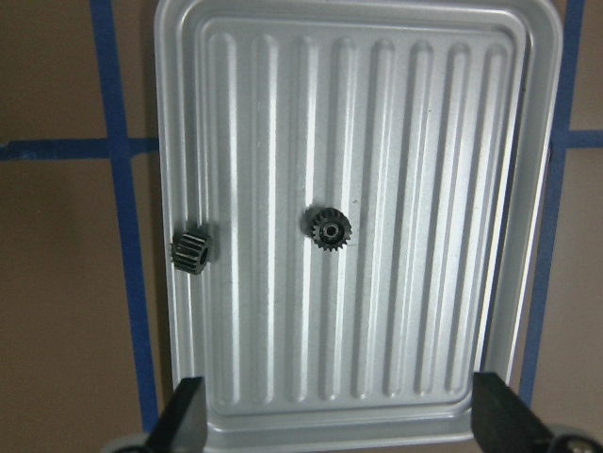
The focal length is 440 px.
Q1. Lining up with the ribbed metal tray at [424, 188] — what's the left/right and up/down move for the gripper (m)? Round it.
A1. 0.06 metres to the right / 0.07 metres up

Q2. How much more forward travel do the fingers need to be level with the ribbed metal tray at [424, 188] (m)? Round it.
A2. 0.09 metres

